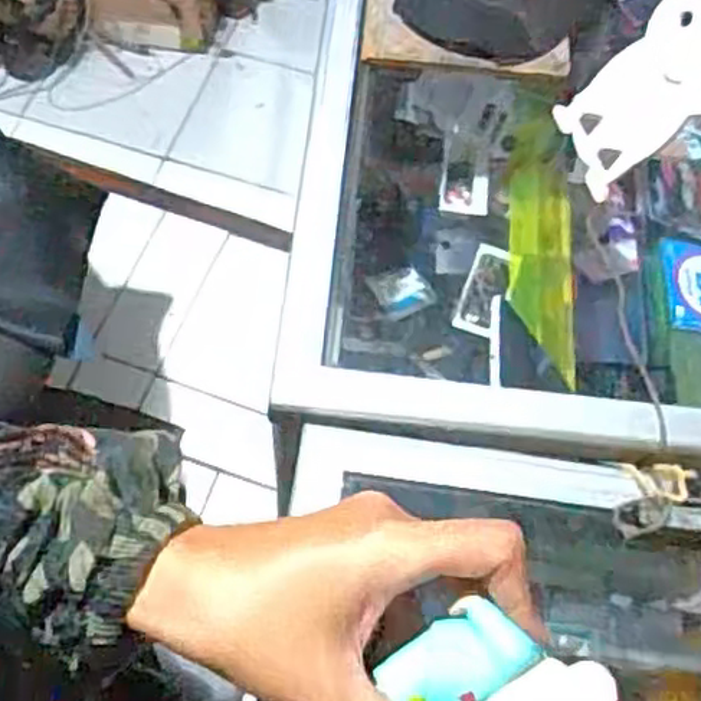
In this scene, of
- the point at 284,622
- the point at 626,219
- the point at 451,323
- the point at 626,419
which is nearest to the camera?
the point at 284,622

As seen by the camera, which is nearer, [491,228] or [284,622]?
[284,622]

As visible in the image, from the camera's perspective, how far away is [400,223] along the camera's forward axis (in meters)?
0.796

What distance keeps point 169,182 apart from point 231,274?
253 millimetres

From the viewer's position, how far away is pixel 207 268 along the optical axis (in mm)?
1615

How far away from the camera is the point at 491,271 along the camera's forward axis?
2.488ft

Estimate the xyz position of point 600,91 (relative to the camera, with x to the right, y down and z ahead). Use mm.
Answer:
(174, -180, 617)

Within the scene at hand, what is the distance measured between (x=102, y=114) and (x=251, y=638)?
1.708 metres

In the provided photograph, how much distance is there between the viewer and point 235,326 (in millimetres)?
1568

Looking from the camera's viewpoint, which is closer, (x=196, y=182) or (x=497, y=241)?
(x=497, y=241)

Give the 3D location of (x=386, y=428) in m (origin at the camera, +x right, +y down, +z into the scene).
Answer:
(0.022, 0.047, 0.546)

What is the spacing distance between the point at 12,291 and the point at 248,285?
0.602m

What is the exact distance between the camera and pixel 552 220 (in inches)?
31.12

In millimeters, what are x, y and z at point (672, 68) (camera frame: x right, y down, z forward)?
(210, -184, 580)

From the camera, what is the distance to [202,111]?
1853 mm

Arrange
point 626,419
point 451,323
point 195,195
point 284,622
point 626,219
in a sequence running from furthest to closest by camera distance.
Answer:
point 195,195
point 626,219
point 451,323
point 626,419
point 284,622

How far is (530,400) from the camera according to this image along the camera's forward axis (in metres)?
0.553

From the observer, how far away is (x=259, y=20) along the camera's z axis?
1926 mm

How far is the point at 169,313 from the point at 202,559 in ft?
4.168

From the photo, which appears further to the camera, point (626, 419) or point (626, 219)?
point (626, 219)

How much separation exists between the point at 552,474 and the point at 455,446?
0.194ft

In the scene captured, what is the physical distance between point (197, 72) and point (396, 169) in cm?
114.9

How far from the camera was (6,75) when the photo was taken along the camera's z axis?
179.2 centimetres
